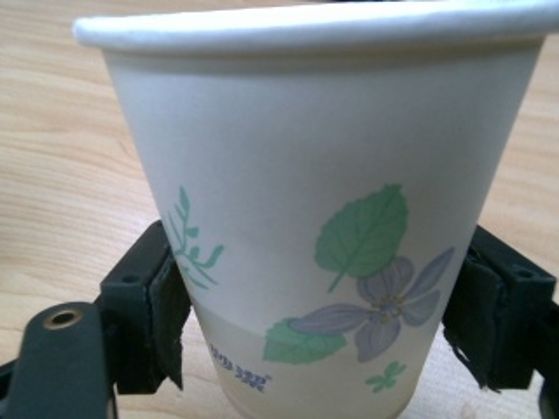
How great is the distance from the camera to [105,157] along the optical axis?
0.224 m

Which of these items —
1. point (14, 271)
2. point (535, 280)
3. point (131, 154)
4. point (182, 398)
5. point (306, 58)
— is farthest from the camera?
point (131, 154)

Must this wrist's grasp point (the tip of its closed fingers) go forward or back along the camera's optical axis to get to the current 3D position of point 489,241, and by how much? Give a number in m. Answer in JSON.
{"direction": "back", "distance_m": 0.032}

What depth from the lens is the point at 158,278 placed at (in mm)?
72

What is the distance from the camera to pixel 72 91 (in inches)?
10.84

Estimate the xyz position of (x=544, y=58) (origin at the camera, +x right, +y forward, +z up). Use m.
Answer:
(0.191, 0.273, 0.109)

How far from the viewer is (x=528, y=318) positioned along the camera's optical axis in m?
0.069

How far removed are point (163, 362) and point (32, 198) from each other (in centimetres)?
17.8

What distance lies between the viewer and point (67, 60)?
1.011 feet

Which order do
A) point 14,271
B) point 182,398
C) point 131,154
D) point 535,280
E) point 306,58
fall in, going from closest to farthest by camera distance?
point 306,58, point 535,280, point 182,398, point 14,271, point 131,154

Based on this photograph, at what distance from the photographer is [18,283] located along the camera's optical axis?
0.170 m

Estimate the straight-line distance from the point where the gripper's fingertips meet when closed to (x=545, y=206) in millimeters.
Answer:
141

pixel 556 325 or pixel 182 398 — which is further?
pixel 182 398

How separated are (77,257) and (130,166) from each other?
0.063 meters

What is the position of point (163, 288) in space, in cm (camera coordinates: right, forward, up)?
(-2.2, 7.2, -1.5)

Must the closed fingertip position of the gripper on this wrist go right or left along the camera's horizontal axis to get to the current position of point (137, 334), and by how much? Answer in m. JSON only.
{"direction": "left", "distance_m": 0.034}

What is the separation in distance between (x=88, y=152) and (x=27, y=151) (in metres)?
0.041

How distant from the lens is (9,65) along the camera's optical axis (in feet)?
1.013

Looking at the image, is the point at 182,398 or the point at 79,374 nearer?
the point at 79,374

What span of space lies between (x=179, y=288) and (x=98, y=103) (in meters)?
0.230

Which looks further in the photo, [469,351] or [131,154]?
[131,154]

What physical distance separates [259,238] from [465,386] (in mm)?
122

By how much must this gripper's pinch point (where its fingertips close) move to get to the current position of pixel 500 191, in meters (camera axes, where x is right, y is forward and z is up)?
(0.104, 0.080, 0.016)

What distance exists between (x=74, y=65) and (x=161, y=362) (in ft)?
1.006

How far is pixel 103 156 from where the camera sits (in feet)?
0.738

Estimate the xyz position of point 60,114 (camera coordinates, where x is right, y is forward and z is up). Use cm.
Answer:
(-15.0, 25.7, 6.5)

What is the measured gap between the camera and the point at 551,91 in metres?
0.246
